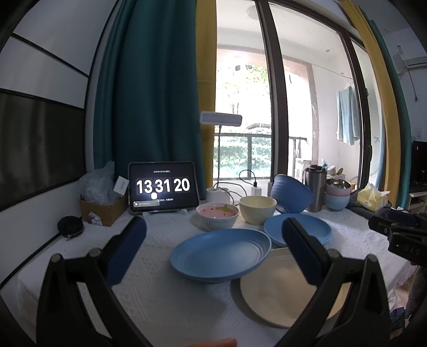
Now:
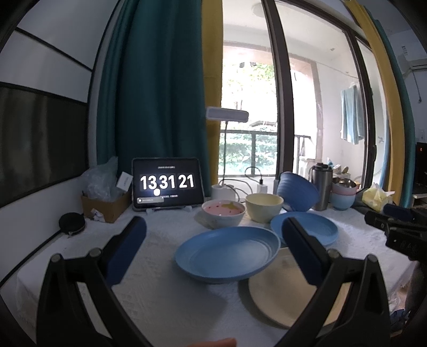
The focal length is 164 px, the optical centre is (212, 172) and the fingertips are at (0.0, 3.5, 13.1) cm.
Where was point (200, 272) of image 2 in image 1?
[194, 273]
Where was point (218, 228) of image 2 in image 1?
[212, 230]
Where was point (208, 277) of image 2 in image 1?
[202, 277]
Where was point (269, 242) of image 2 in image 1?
[261, 243]
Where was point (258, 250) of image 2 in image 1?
[251, 251]
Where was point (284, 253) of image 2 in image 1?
[280, 254]
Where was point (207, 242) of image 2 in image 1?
[202, 244]
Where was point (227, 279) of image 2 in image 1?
[220, 278]
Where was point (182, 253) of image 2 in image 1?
[177, 255]
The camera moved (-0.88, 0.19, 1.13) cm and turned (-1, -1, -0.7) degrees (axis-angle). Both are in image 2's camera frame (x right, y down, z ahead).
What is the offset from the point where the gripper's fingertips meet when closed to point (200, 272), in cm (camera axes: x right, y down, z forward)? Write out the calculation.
In image 1: (194, 273)
Lens distortion: too large to triangulate
Depth by eye ~ 24.2 cm
Right of the camera ~ -2.1 cm
Down from the camera ~ 17.3 cm
From the fingertips = (right, down, depth) - fingertips = (-2.1, 17.3, 24.2) - (0.0, 3.5, 13.1) = (-2.1, 13.8, 11.1) cm
Between the fingers? no
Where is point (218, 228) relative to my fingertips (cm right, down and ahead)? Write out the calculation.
In image 1: (212, 230)
Lens distortion: small
With the camera's turn undone = (212, 230) rotated by (1, 1, 0.7) degrees = (214, 227)
Disparity in x = 214 - 218 = -4 px, too small to triangulate
Depth by eye ~ 36.5 cm
Right of the camera ~ 1.3 cm
Down from the camera ~ 13.2 cm
From the fingertips = (right, down, depth) - fingertips = (1.3, 13.2, 36.5) - (0.0, 3.5, 13.1) = (1.3, 9.7, 23.4) cm
Between the fingers? no
